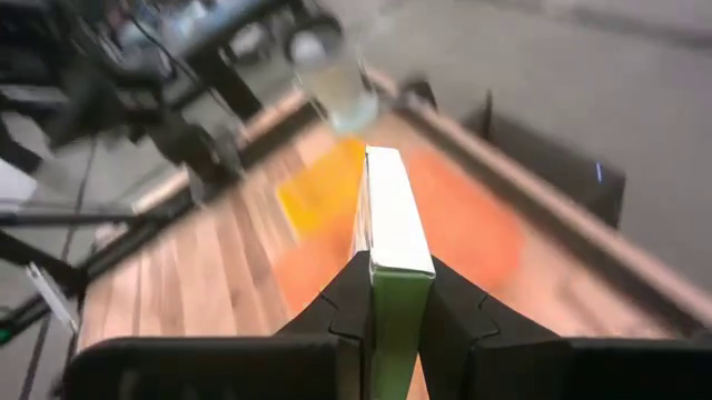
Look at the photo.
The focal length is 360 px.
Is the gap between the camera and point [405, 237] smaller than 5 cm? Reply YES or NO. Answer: NO
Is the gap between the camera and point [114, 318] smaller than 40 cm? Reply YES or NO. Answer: NO
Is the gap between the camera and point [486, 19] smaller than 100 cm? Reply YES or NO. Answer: NO
